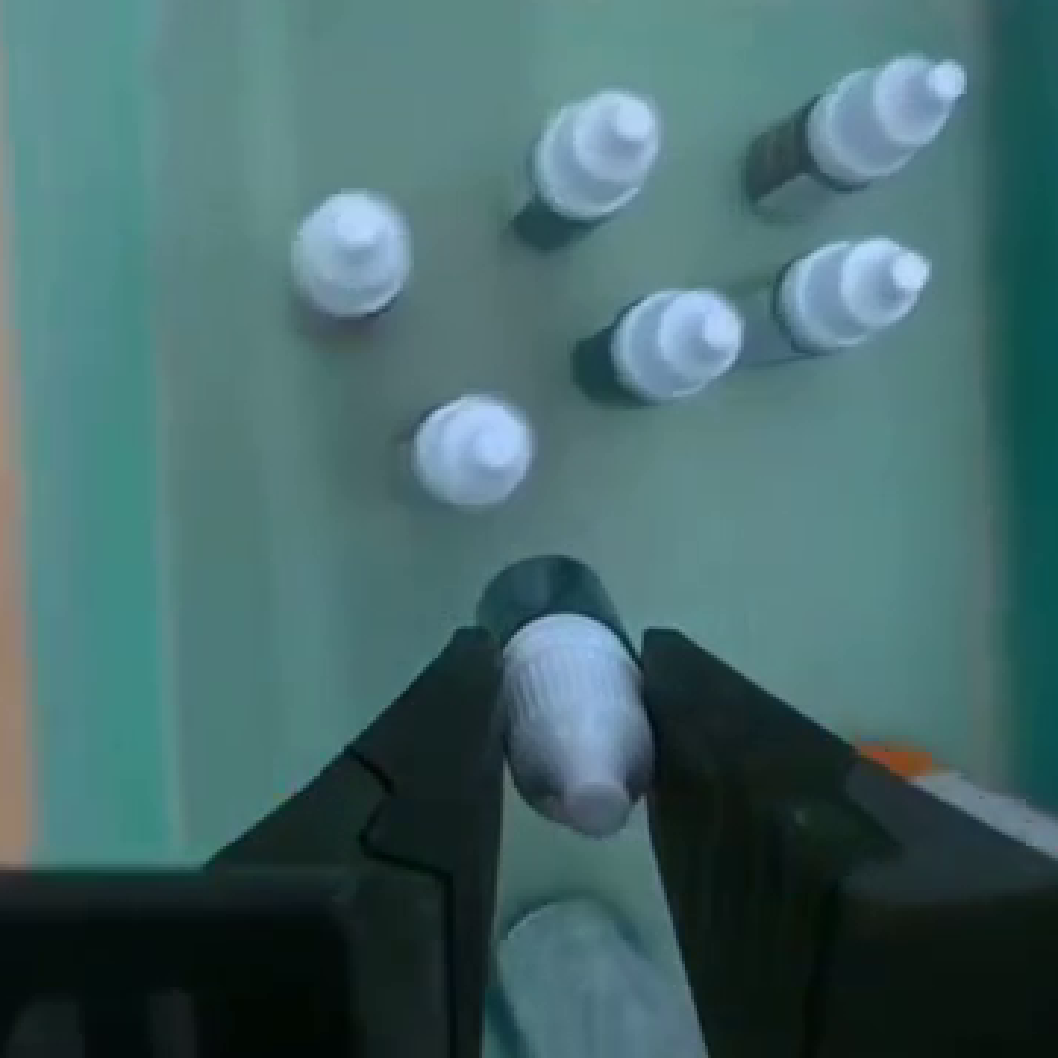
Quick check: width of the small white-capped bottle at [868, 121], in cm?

1.7 centimeters

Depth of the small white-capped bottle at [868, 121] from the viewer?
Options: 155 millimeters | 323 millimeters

155 millimeters

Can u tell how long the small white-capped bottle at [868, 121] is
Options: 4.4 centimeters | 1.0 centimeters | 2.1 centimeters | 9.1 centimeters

4.4 centimeters

